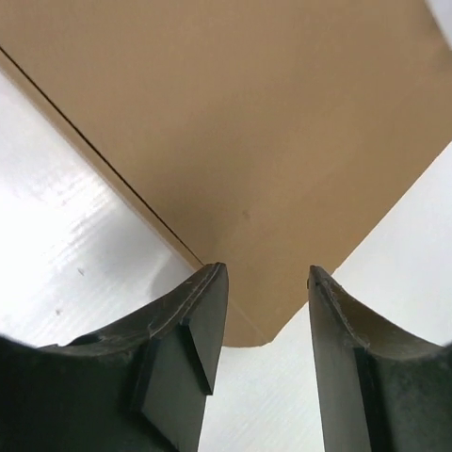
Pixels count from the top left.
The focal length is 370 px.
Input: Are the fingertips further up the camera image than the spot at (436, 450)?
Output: Yes.
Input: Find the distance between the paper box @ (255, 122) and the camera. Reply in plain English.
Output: I'd say 216 mm.
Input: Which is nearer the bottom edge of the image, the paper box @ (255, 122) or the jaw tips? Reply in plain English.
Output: The jaw tips are closer to the bottom edge than the paper box @ (255, 122).
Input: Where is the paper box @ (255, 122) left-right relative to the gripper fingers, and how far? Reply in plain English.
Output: About 8 mm left.
